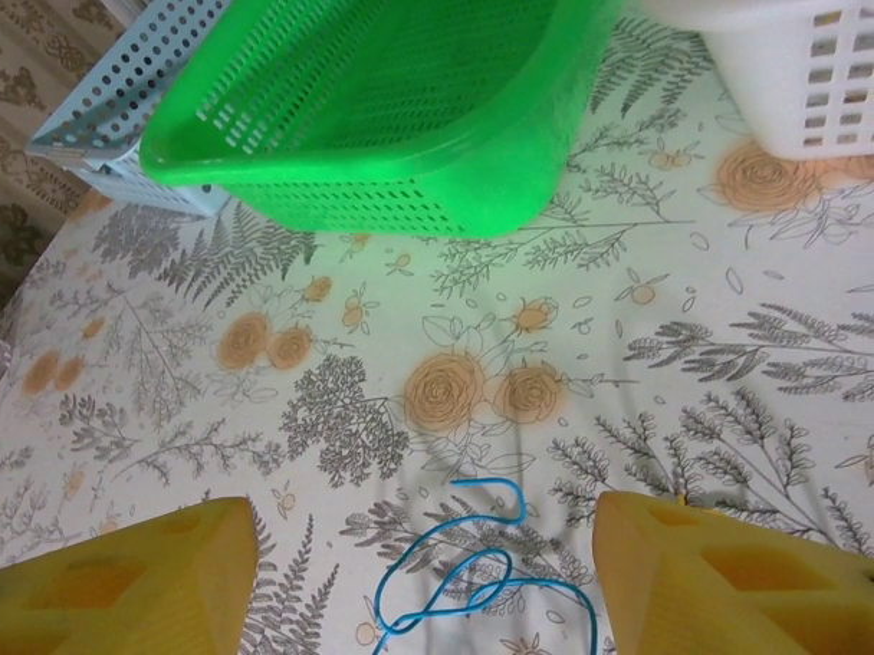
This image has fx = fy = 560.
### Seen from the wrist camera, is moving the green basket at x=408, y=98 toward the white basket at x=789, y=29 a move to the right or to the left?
right

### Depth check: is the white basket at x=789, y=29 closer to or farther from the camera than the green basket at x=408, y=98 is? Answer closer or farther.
closer

